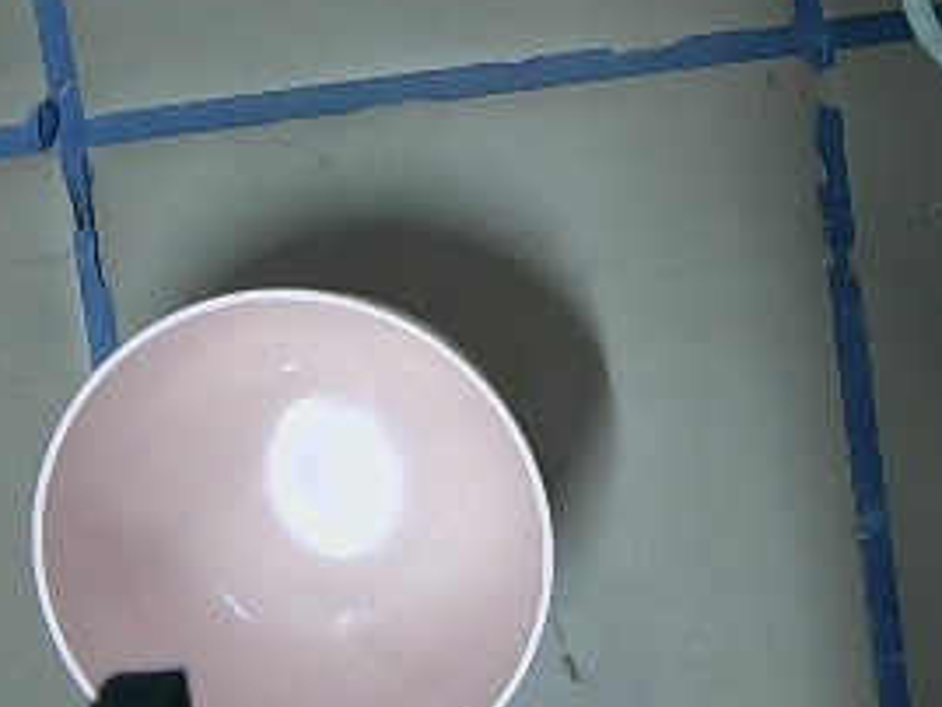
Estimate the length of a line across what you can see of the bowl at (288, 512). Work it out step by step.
Actual size: about 14.9 cm
Edge pixels: (87, 380), (505, 699)
Size in the image = sqrt((505 - 87)^2 + (699 - 380)^2) = 526 px
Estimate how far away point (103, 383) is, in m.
0.458
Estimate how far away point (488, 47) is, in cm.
51.4
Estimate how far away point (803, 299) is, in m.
0.514
